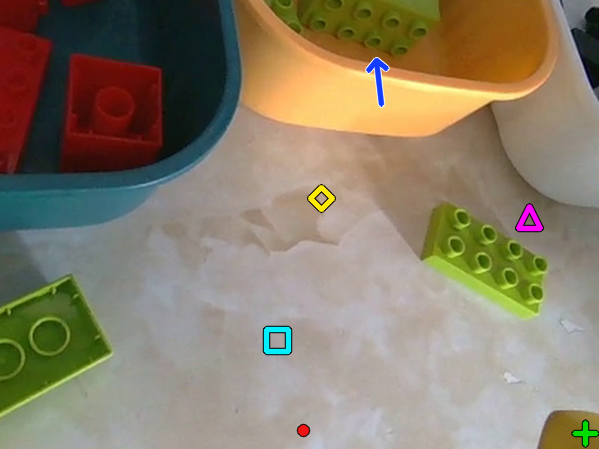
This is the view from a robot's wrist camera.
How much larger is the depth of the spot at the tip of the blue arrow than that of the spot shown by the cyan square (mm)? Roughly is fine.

78 mm

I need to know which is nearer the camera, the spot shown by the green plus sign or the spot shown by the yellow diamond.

the spot shown by the green plus sign

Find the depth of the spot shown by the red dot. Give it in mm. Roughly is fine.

229 mm

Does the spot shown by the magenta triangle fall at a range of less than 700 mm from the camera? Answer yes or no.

yes

